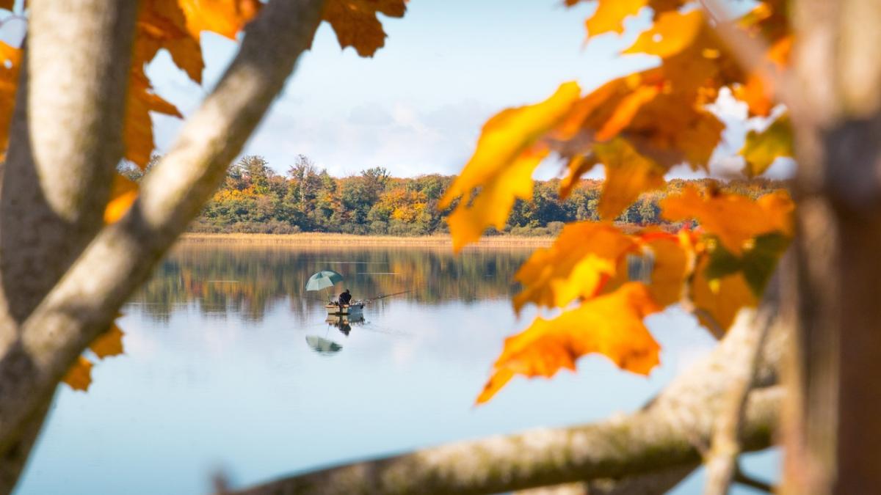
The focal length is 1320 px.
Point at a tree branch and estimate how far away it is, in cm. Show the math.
Location: (577, 446)
Edge pixels: (251, 494), (780, 393)
Apparent size = sqrt((780 - 251)^2 + (494 - 393)^2) = 539 px
Physical size ≈ 40.3 cm
Depth = focal length * physical size / apparent size = 1320 * 40.3 / 539 = 98.7 cm
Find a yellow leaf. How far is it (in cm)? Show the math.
Location: (582, 339)
Edge pixels: (484, 386), (658, 309)
Apparent size = sqrt((658 - 484)^2 + (386 - 309)^2) = 190 px
Physical size ≈ 14.5 cm
Depth = focal length * physical size / apparent size = 1320 * 14.5 / 190 = 100.7 cm
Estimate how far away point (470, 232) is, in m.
1.000
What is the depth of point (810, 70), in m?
0.974
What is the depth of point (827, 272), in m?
0.973
